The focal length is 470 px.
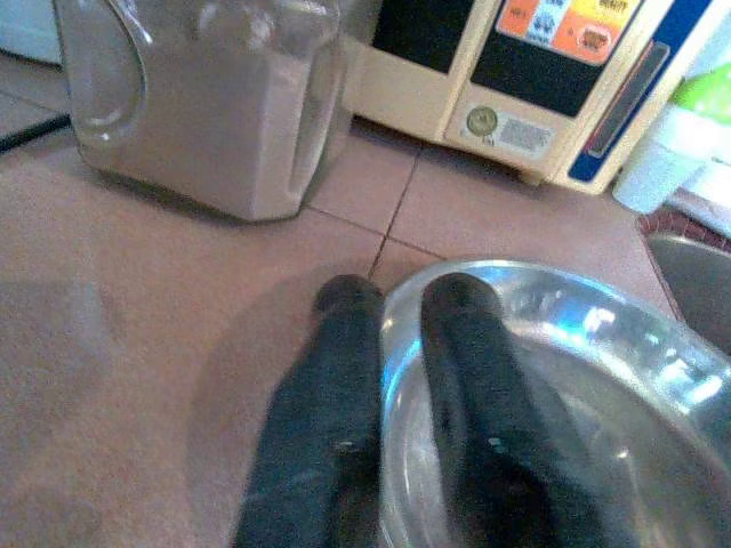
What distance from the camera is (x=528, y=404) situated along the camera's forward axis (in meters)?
0.062

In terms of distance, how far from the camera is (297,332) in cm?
18.7

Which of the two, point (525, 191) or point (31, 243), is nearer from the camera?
point (31, 243)

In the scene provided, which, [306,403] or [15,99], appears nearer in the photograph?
[306,403]

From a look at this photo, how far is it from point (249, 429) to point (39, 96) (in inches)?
9.70

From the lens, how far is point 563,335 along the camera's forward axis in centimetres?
20.8

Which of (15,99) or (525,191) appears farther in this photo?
(525,191)

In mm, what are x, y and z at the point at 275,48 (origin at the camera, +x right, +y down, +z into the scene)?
(-33, -82, 165)

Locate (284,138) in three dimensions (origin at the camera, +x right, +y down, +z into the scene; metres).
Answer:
(-0.034, -0.056, 0.188)

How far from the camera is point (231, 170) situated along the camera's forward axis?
19.5 centimetres

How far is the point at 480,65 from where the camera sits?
276mm

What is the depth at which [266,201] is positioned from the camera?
8.06 inches

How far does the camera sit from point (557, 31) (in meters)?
0.258

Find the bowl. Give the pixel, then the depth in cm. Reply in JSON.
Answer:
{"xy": [570, 388], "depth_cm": 19.4}

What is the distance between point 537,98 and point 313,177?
0.505 ft

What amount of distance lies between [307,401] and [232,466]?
3.76 inches

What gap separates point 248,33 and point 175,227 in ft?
0.307

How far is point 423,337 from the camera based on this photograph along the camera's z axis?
9.3cm
